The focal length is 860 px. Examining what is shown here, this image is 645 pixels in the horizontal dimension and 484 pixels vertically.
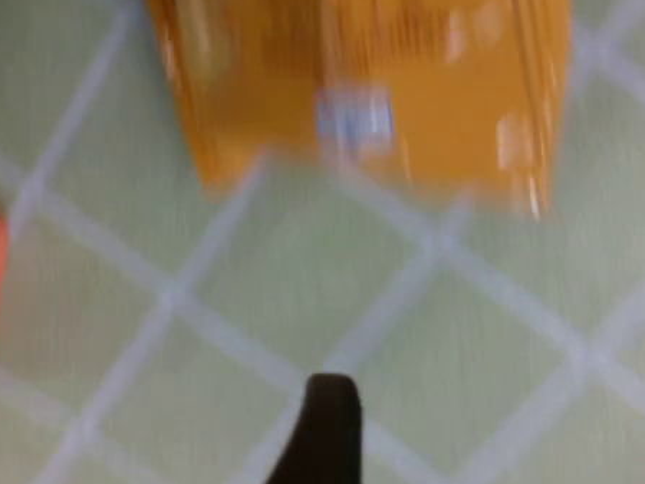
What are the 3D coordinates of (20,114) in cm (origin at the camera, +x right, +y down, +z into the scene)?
(-6.7, -2.8, 19.0)

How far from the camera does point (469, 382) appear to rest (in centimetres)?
19.5

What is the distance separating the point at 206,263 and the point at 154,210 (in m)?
0.017

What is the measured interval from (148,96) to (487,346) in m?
0.091

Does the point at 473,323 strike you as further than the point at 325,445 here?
Yes

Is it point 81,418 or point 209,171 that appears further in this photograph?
point 81,418

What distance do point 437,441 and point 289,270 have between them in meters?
0.053

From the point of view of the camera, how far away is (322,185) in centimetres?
18.4

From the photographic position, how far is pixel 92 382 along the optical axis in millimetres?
213

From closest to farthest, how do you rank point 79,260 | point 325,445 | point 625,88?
point 325,445 → point 625,88 → point 79,260

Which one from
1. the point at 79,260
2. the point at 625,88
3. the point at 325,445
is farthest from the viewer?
the point at 79,260

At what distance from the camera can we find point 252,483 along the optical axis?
0.706ft

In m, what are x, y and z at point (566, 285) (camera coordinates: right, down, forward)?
(0.050, 0.009, 0.183)

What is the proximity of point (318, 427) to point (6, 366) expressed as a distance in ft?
0.471

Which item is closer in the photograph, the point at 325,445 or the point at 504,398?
the point at 325,445

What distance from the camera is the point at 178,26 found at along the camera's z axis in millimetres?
165

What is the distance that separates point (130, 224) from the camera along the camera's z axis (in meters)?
0.195

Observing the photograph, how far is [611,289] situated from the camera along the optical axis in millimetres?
181

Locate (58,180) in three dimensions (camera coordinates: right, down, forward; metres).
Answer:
(-0.060, -0.014, 0.194)

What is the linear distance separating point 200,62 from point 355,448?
0.092 metres

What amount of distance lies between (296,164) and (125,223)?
43 mm

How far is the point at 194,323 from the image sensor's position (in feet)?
0.661

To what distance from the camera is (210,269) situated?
0.642 ft
